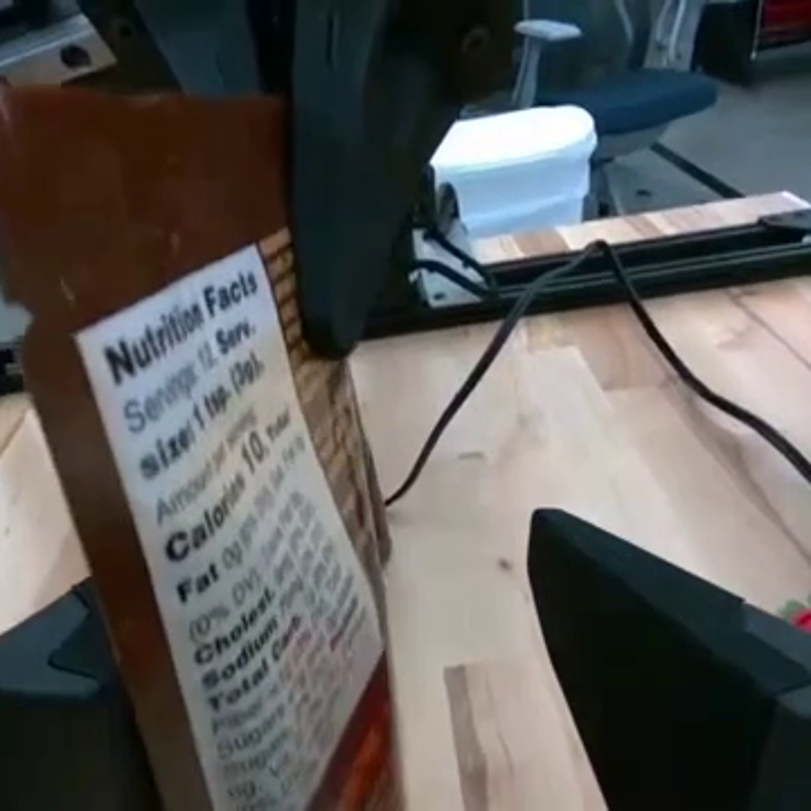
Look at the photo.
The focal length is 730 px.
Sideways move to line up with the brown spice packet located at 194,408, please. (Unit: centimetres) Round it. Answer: 2 centimetres to the left, roughly.
